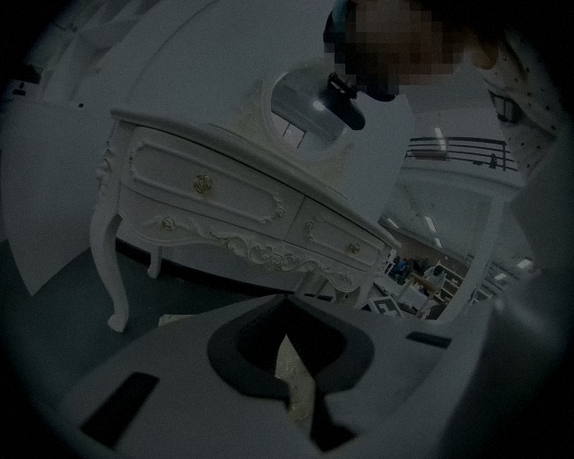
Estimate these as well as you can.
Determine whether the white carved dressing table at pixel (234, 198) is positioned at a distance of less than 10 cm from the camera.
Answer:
no
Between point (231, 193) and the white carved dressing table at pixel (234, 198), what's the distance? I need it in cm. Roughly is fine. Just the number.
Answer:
1
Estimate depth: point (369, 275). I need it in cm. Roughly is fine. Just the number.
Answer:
49
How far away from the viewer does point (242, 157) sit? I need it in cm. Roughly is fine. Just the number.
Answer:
22
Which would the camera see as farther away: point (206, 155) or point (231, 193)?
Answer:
point (231, 193)
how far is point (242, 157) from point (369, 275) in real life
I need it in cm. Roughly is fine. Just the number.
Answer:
59
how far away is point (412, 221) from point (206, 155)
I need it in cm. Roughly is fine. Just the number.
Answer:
722
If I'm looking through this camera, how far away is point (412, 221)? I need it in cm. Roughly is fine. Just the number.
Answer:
468
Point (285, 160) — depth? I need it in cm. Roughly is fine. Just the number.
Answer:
51
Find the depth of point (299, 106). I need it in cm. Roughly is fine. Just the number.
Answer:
57
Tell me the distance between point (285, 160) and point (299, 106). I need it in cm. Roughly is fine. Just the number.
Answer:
38
